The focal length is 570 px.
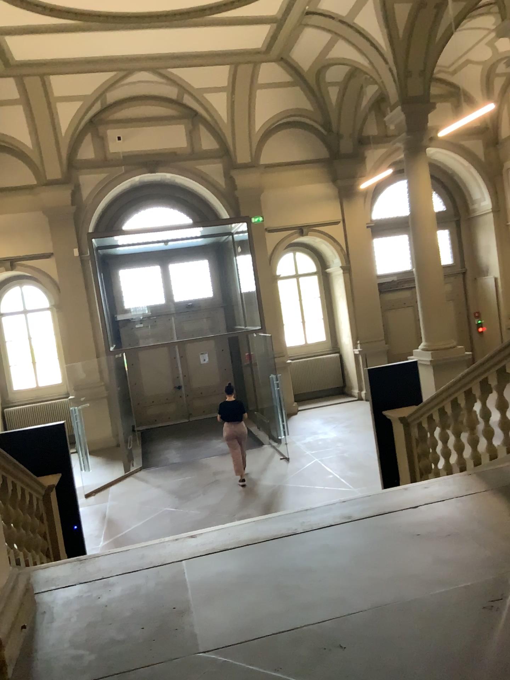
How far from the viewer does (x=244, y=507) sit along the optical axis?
15.7ft

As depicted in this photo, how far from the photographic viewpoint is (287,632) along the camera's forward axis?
260 cm

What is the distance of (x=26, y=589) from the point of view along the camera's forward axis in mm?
3051

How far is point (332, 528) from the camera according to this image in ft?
12.1

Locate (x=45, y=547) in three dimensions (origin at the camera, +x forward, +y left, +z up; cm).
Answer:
(427, 159, -158)

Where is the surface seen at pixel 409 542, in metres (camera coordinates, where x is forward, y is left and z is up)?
(3.33, -0.90, -1.20)

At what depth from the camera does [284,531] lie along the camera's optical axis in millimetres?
3719

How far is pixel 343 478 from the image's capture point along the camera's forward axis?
497cm

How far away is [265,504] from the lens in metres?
4.74

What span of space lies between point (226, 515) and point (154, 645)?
2.08 metres

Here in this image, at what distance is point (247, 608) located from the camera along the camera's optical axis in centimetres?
284

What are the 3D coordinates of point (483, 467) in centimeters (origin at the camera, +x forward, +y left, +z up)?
(430, -173, -98)

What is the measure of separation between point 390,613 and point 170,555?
152 centimetres

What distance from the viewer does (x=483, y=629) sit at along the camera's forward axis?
2426 millimetres
